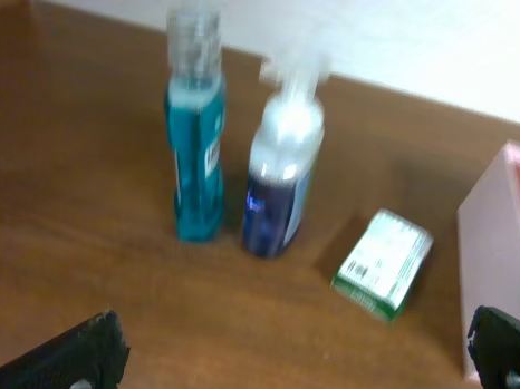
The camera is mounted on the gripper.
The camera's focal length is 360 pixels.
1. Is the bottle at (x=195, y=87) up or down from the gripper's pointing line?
Up.
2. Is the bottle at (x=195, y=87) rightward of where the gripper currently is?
No.
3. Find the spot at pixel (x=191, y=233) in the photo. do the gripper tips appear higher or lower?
Lower.
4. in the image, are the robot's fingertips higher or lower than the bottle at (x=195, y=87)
Lower.
